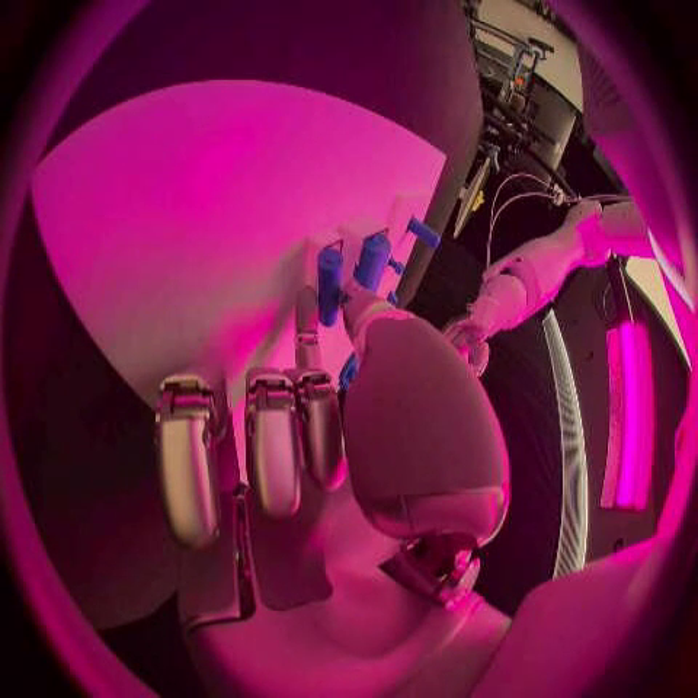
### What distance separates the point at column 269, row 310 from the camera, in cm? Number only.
11.6

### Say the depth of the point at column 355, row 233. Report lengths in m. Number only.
0.126

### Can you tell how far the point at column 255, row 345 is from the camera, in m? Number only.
0.120

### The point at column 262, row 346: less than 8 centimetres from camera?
Nope.

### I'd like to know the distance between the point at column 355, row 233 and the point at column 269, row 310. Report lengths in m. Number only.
0.071

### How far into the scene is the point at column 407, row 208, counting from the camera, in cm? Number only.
20.6

